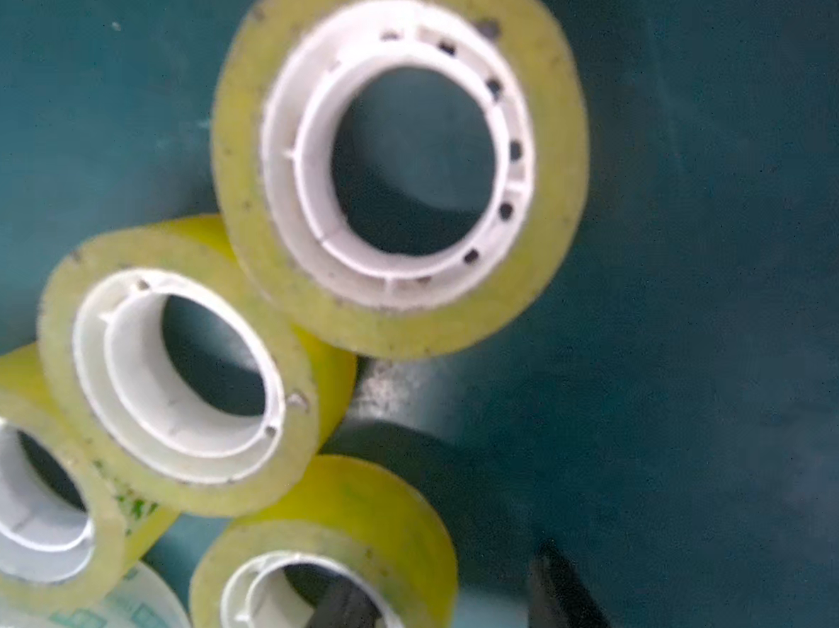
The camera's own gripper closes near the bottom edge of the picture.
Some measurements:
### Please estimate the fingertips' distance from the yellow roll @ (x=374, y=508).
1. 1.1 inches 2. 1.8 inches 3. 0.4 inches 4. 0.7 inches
1

